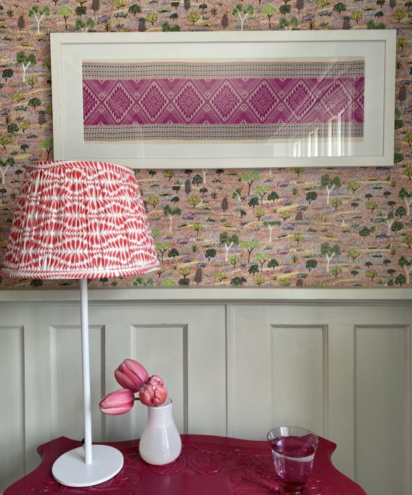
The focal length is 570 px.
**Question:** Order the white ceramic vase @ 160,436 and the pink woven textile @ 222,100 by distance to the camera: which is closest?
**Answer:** the white ceramic vase

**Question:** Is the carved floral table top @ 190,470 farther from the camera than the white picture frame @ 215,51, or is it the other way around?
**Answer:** the white picture frame

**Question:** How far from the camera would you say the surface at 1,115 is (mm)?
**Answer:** ~1479 mm

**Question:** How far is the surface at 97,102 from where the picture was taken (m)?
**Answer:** ~1.465 m

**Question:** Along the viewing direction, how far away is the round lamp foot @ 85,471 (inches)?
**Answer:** ~47.7 in

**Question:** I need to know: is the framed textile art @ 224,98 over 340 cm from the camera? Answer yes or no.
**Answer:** no

